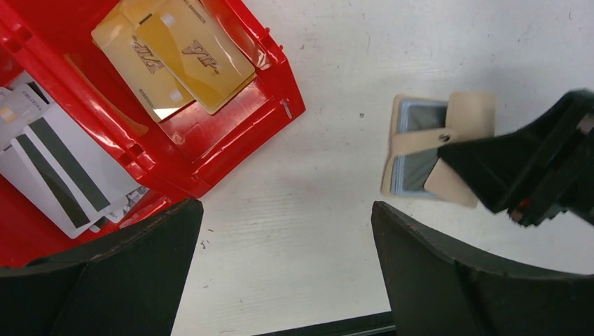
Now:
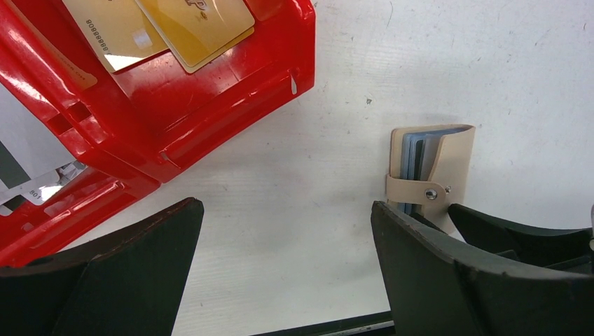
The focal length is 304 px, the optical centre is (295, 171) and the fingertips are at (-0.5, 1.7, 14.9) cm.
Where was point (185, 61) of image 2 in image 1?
[206, 106]
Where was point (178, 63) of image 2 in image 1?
[202, 108]
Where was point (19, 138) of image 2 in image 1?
[101, 173]
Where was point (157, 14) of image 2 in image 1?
[184, 76]
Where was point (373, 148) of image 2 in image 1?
[372, 154]
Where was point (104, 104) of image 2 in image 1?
[153, 144]
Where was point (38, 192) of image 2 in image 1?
[115, 213]
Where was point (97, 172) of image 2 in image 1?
[153, 195]
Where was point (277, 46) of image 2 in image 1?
[272, 84]
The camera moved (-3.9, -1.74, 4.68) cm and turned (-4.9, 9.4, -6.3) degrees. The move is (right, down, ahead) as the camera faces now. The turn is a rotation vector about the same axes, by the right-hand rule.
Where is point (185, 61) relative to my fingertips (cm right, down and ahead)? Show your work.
Match in image 1: (206, 106)
Lens distortion: small
With the camera's turn undone = (206, 106) rotated by (4.9, -9.4, 6.3) degrees = (156, 60)
Shift in x = 156 - 185 = -29 px
Pixels from centre = 156 - 295 = -139 px
Depth = (focal length × move right - pixels from centre × move ahead) / shift = (304 × (-3.9) - (-139) × 4.68) / (-29) = (-1185.6 - (-650.52)) / (-29) = -535.08 / (-29) = 18.5 cm
Right of the camera = (x - centre x) × depth / focal length = (185 - 295) × 18.5 / 304 = -6.7 cm
Down from the camera = (y - centre y) × depth / focal length = (61 - 171) × 18.5 / 304 = -6.7 cm
Offset = (right, down, depth) - fingertips = (-6.7, -6.7, 18.5) - (-0.5, 1.7, 14.9) = (-6.2, -8.4, 3.6) cm
Between the fingers? no
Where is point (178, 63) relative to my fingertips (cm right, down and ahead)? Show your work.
Match in image 1: (202, 108)
Lens distortion: small
With the camera's turn undone = (202, 108) rotated by (4.9, -9.4, 6.3) degrees = (151, 61)
Shift in x = 151 - 178 = -27 px
Pixels from centre = 151 - 295 = -144 px
Depth = (focal length × move right - pixels from centre × move ahead) / shift = (304 × (-3.9) - (-144) × 4.68) / (-27) = (-1185.6 - (-673.92)) / (-27) = -511.68 / (-27) = 19.0 cm
Right of the camera = (x - centre x) × depth / focal length = (178 - 295) × 19.0 / 304 = -7.3 cm
Down from the camera = (y - centre y) × depth / focal length = (63 - 171) × 19.0 / 304 = -6.8 cm
Offset = (right, down, depth) - fingertips = (-7.3, -6.8, 19.0) - (-0.5, 1.7, 14.9) = (-6.8, -8.5, 4.1) cm
Between the fingers? no
